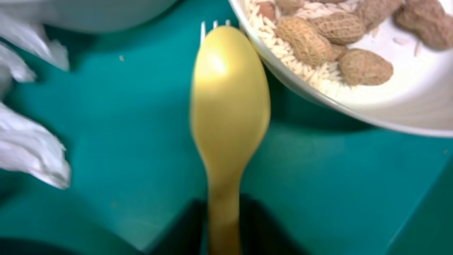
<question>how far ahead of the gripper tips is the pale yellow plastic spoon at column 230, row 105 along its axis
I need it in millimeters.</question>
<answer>13mm</answer>
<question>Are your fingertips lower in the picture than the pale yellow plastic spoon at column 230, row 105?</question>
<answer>Yes</answer>
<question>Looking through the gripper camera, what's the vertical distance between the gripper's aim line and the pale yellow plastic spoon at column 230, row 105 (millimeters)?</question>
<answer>Up by 41mm</answer>
